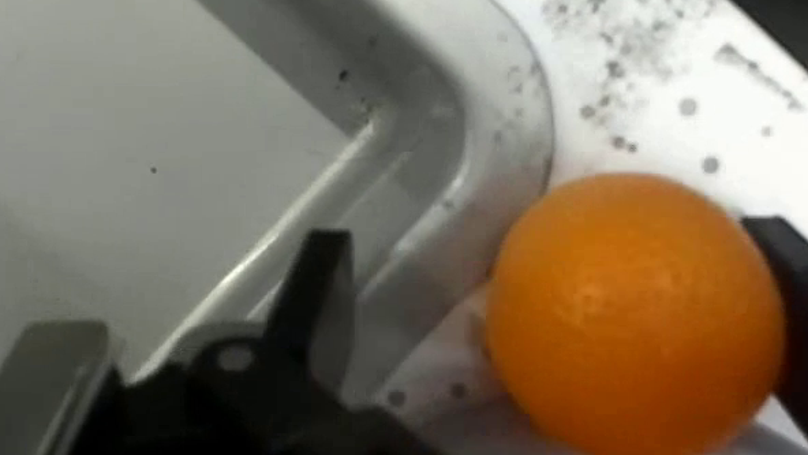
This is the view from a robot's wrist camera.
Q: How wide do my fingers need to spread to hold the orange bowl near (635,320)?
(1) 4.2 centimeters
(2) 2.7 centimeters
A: 1
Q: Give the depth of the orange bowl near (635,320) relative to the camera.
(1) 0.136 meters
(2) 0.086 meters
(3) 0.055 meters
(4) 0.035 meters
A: 1
